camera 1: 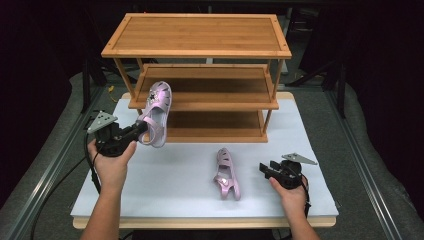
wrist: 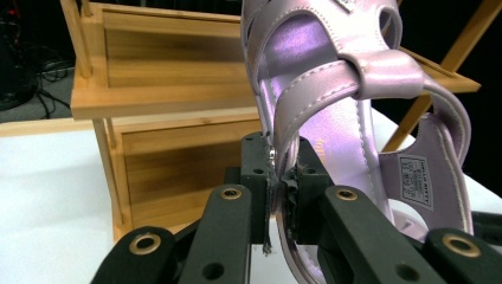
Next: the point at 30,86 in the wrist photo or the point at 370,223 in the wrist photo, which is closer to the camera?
The point at 370,223 in the wrist photo.
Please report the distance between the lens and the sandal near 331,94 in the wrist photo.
Approximately 7.6 centimeters.
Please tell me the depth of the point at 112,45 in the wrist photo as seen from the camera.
Approximately 22.7 centimeters.
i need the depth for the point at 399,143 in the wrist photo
Approximately 45.6 centimeters.
